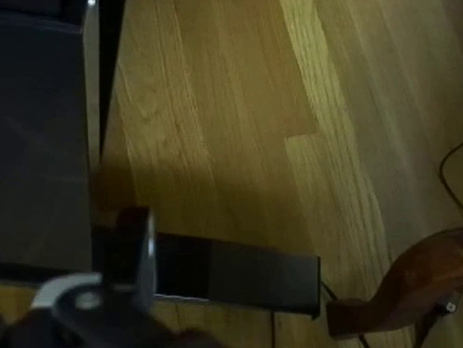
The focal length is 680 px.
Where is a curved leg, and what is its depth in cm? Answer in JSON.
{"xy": [453, 261], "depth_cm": 56.5}
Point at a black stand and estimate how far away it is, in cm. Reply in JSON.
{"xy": [4, 113], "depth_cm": 38.8}
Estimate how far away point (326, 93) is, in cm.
105.5
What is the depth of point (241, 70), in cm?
104.9
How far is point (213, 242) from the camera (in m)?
0.783
